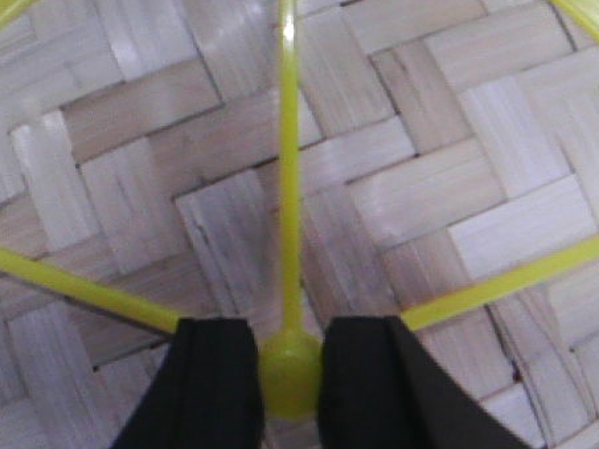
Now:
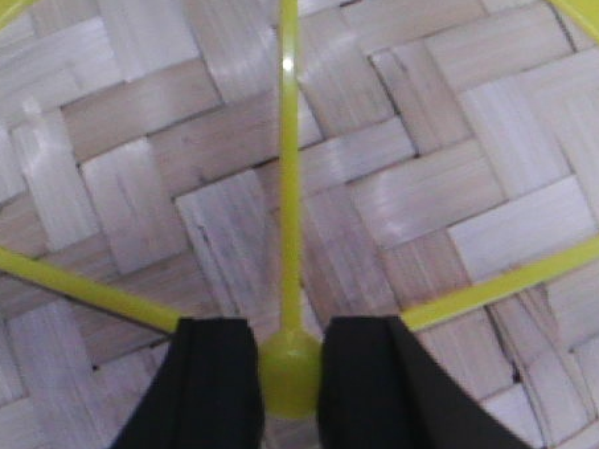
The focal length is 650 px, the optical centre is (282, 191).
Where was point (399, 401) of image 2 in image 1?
on the gripper
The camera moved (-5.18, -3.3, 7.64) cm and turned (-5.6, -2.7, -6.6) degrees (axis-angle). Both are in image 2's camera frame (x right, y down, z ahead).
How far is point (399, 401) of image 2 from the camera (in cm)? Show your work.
In image 1: it moves with the camera, so can't triangulate
Depth by eye: about 9.3 cm
